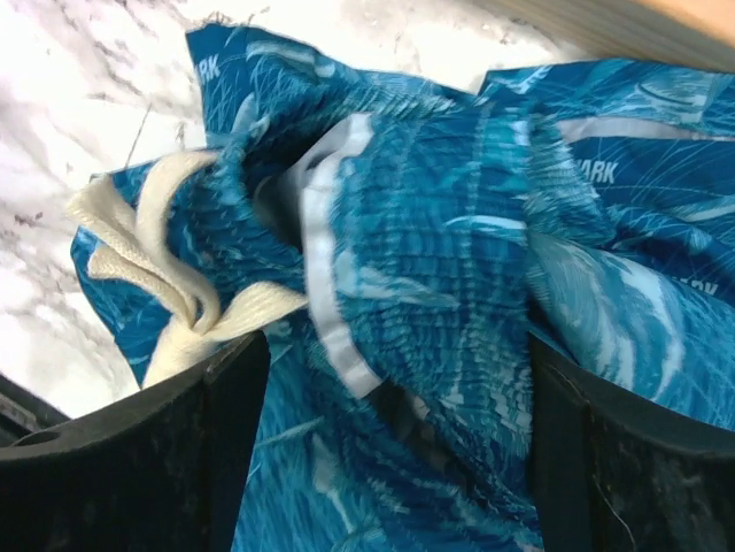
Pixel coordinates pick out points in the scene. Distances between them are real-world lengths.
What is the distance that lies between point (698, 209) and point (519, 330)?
4.72 inches

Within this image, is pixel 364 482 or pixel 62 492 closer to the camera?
pixel 62 492

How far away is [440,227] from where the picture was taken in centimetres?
11.4

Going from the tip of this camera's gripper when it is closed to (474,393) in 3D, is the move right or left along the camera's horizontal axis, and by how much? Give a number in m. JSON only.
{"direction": "right", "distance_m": 0.019}

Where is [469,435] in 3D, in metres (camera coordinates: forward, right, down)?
(0.124, 0.026, 0.040)

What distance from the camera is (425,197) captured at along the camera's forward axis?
117 mm

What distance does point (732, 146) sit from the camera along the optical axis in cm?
16.9

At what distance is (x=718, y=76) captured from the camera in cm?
16.3

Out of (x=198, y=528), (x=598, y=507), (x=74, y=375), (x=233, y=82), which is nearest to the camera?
(x=598, y=507)

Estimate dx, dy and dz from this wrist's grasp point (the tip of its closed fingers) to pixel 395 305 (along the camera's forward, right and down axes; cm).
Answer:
(-3.0, 0.0, -1.3)

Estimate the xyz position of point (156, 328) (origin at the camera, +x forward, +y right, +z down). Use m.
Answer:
(0.173, -0.070, 0.018)

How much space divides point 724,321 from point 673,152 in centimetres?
8.0

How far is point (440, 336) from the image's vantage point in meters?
0.118

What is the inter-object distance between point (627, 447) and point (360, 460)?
10.3 cm

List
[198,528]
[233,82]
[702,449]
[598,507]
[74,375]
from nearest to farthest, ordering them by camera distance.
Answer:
[702,449] → [598,507] → [198,528] → [233,82] → [74,375]

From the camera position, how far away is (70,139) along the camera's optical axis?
9.43 inches

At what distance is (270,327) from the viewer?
15.6 cm

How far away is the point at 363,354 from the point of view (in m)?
0.125

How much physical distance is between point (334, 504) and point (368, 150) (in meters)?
0.112

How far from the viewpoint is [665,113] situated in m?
0.179

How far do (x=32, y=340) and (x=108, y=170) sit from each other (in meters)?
0.093

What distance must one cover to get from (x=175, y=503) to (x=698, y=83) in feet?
0.667

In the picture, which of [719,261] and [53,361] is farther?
[53,361]

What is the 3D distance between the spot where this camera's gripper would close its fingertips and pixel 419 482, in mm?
45

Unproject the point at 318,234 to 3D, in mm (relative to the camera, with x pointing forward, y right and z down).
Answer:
(125, -12, -10)

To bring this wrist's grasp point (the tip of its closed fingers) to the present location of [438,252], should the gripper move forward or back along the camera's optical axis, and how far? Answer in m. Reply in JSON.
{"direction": "back", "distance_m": 0.036}

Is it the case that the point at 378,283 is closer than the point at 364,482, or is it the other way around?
the point at 378,283
